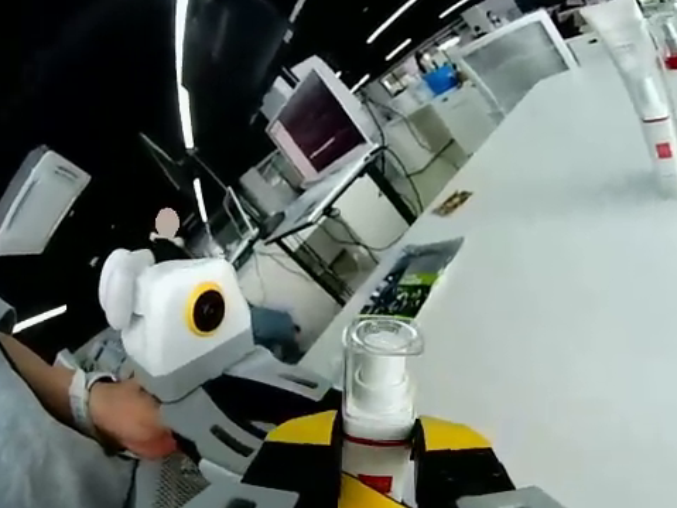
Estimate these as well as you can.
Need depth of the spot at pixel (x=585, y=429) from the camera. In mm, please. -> About 103 mm.
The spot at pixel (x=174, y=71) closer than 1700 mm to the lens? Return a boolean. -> False
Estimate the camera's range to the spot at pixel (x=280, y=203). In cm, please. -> About 564 cm.
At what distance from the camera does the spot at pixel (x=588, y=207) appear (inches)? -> About 9 in.
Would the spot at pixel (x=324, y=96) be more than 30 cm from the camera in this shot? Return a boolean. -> True
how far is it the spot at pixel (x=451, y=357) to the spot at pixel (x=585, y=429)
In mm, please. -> About 134 mm.
